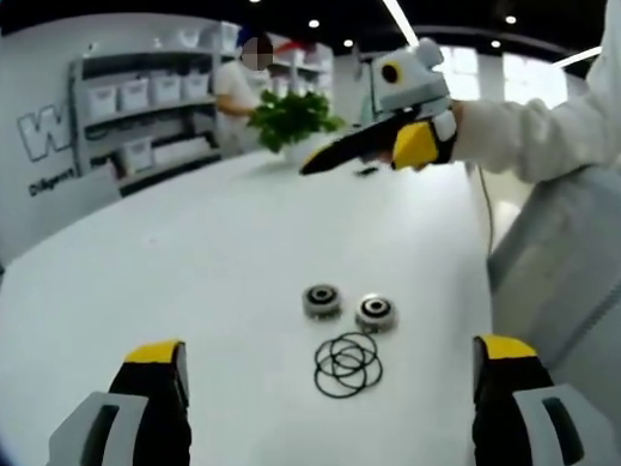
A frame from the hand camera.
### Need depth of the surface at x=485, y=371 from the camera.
About 2.7 inches from the camera.

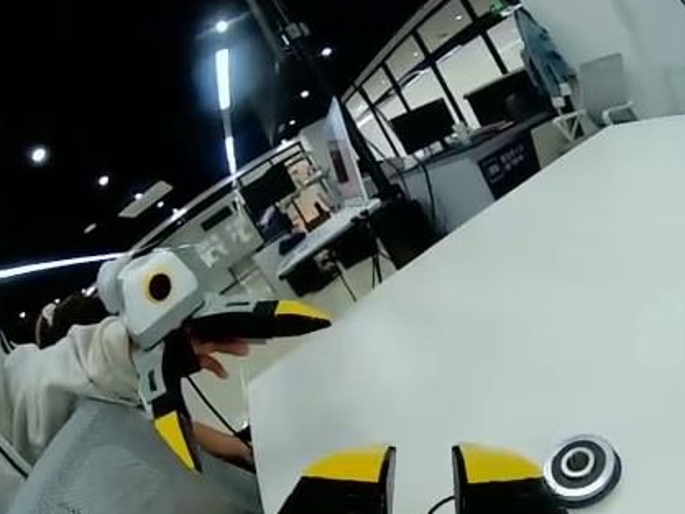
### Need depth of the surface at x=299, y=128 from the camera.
About 223.8 inches from the camera.

